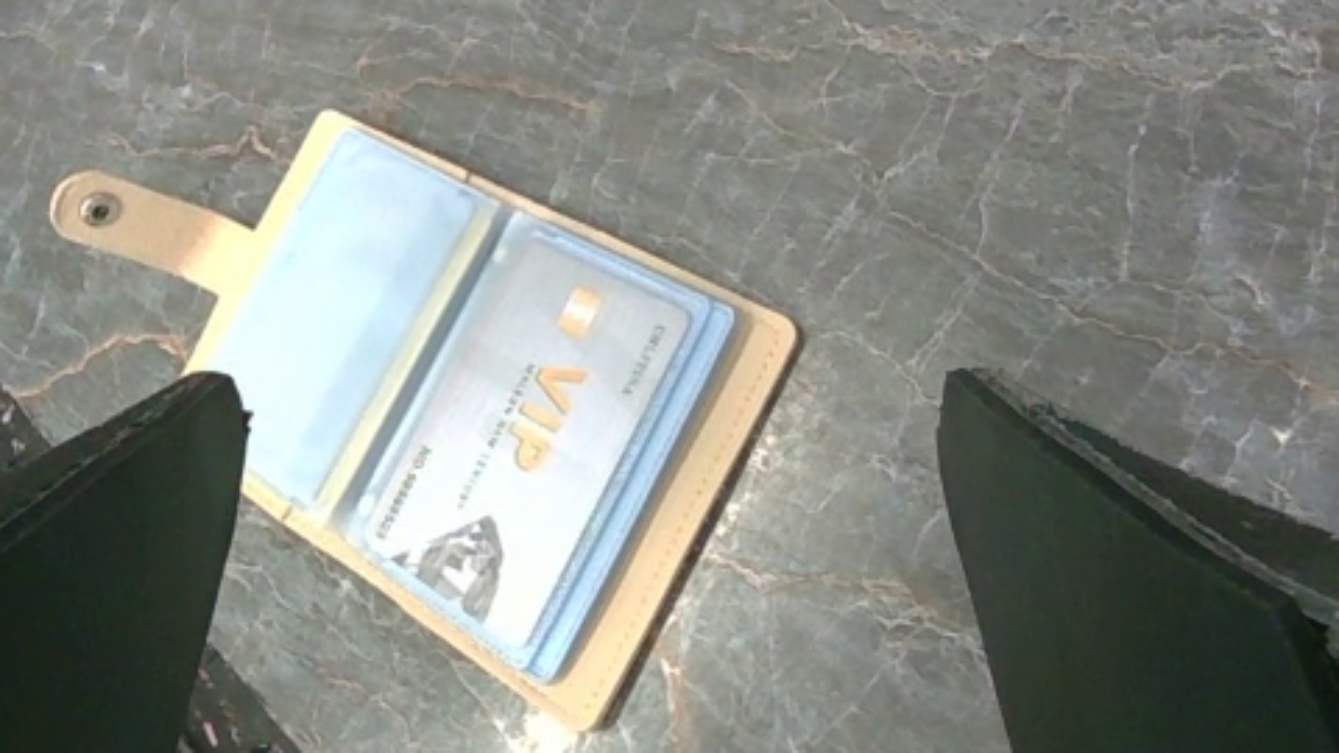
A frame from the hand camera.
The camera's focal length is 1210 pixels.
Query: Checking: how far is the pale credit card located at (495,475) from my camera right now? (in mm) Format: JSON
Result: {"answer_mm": 288}
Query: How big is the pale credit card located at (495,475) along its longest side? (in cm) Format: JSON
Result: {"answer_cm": 8.7}
